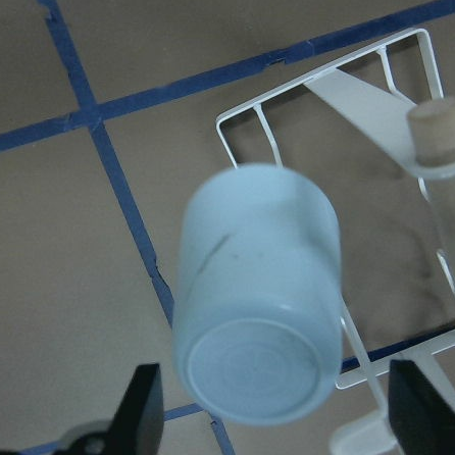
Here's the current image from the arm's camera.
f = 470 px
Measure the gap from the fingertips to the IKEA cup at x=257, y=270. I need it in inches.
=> 1.5
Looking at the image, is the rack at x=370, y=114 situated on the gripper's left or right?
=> right
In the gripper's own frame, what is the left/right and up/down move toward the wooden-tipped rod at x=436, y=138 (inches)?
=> right: 1.5, up: 3.1
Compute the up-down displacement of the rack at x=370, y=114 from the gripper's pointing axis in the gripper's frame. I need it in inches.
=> up: 3.6
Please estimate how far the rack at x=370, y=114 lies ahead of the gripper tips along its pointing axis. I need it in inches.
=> 1.1
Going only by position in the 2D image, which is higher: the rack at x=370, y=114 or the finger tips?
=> the rack at x=370, y=114
